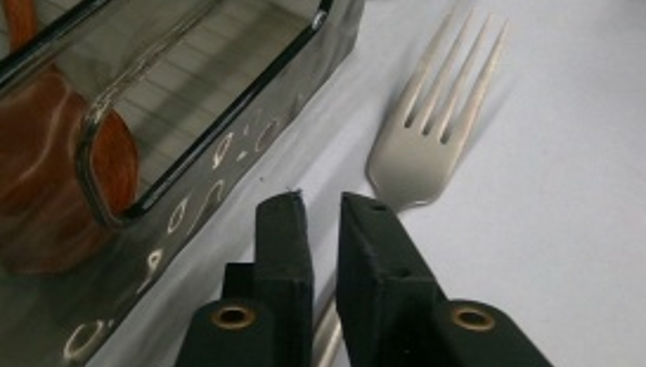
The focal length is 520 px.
Give the depth of the spot at pixel (410, 358) relative to the camera. [cm]
7.6cm

Give the depth of the spot at pixel (644, 98) relative to the camera. [cm]
18.7cm

Camera distance of the spot at pixel (10, 15), in cm?
15.6cm

Depth difference? the spot at pixel (301, 100) vs. the spot at pixel (164, 27). [cm]
7.7cm

Check which of the spot at pixel (110, 209) and the spot at pixel (547, 50) is farther from the camera.
the spot at pixel (547, 50)

